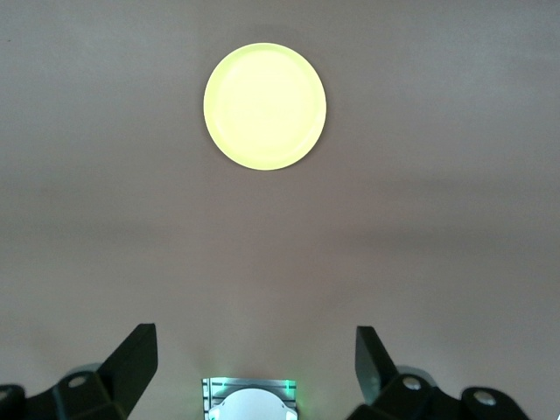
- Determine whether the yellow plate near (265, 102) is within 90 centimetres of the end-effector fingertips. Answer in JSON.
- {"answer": true}
